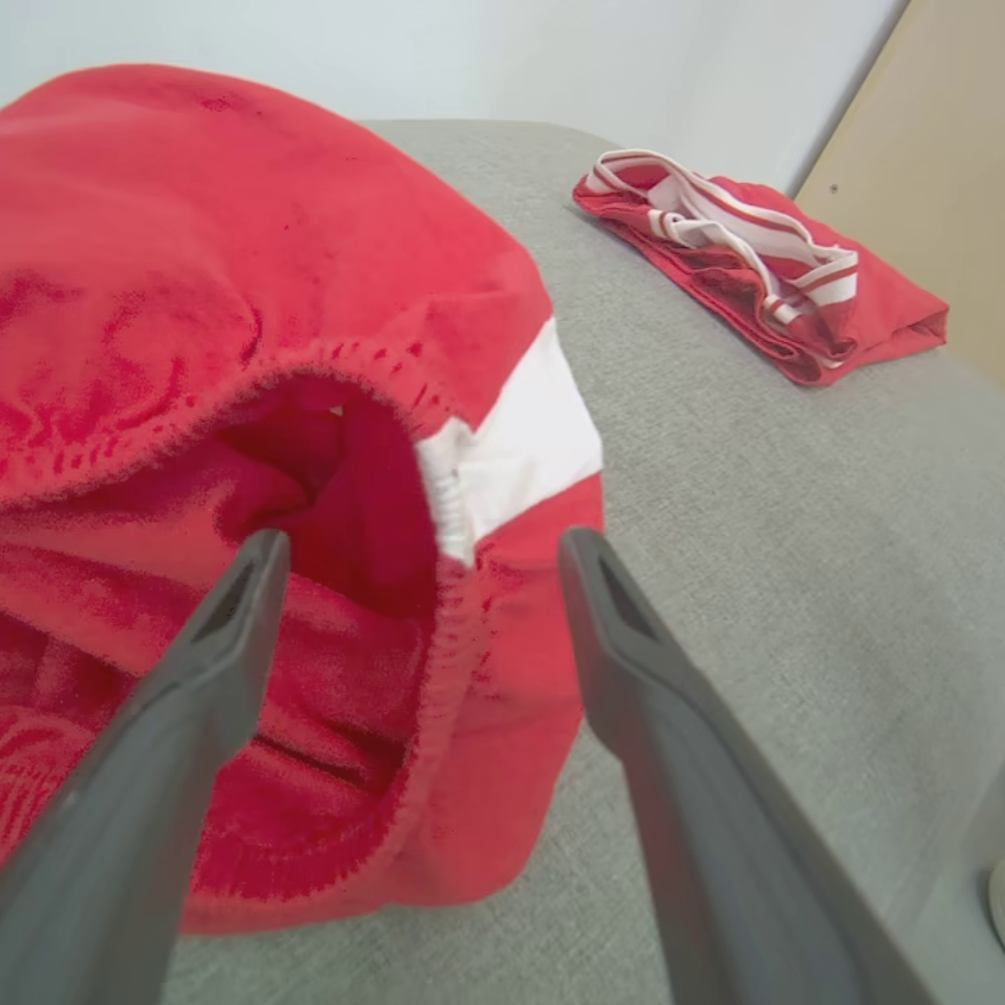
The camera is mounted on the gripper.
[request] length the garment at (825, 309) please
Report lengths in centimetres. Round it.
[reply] ~19 centimetres
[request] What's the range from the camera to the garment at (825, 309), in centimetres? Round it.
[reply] ~30 centimetres
